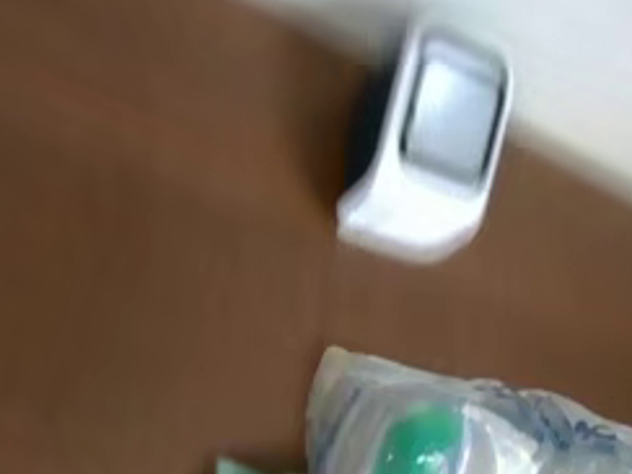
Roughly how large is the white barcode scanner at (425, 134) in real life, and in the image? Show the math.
True span ≈ 15.0 cm
Edges: (396, 254), (452, 31)
Span in pixels = sqrt((452 - 396)^2 + (254 - 31)^2) = 230 px
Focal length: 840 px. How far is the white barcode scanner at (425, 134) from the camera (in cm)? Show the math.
Distance from the camera = focal length * true span / span in pixels = 840 * 15.0 / 230 = 54.8 cm
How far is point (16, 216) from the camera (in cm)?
44.8
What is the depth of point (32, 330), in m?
0.443
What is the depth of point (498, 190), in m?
0.661
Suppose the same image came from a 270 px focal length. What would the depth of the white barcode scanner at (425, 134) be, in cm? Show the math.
Distance from the camera = focal length * true span / span in pixels = 270 * 15.0 / 230 = 17.6 cm
